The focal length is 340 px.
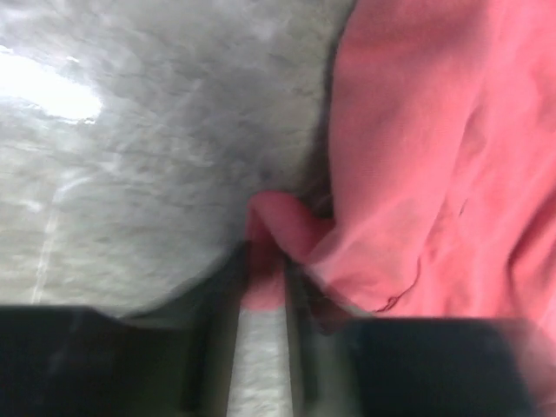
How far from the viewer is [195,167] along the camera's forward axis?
125 millimetres

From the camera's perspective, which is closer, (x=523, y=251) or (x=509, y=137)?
(x=509, y=137)

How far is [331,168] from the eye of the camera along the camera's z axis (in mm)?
126

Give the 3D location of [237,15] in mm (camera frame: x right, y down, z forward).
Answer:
(-12, -60, 104)

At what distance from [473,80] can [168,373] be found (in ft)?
0.398

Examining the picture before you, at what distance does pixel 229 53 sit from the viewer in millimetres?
109

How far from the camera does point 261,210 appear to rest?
0.453ft

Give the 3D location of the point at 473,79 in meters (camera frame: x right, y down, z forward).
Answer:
(0.064, -0.043, 0.110)

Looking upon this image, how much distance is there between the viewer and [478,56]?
4.23 inches

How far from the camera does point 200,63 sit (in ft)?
0.354

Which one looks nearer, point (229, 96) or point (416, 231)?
point (229, 96)

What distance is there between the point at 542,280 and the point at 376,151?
0.169m

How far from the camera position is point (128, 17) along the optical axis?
0.096 m

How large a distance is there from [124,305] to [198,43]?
0.112m

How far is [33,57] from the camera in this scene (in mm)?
95

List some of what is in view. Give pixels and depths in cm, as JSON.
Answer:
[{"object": "salmon cloth", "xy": [434, 174], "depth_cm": 12.2}]

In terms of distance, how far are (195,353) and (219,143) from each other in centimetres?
7.1

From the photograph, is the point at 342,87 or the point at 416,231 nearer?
the point at 342,87
